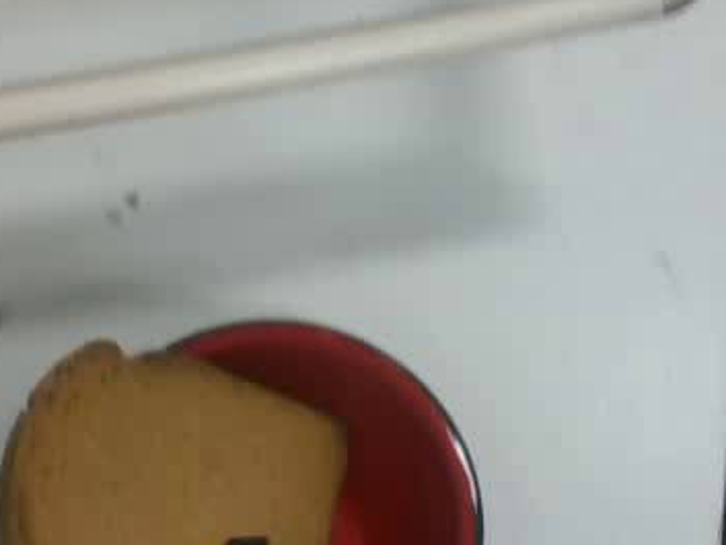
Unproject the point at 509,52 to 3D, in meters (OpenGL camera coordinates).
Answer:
(0.071, 0.108, -0.622)

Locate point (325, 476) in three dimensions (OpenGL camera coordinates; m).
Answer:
(-0.015, -0.082, -0.498)

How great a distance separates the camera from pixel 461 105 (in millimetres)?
609

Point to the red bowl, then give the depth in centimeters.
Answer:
[404, 525], 51.4 centimeters

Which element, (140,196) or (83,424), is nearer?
(83,424)

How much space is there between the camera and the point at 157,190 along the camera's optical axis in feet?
1.90

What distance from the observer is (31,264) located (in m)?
0.56

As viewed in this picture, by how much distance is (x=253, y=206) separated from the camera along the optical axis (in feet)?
1.90

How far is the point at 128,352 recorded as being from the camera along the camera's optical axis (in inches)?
21.60

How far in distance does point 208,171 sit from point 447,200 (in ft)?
0.37

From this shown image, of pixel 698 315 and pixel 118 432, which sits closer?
pixel 118 432

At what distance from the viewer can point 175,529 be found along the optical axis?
458 millimetres

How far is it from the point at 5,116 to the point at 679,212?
31.3cm

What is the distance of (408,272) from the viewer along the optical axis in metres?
0.57

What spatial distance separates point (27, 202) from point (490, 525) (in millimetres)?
255

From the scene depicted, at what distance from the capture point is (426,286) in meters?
0.57

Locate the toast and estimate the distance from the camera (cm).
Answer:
(169, 513), 45.9 cm

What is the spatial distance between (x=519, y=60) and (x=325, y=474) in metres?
0.24
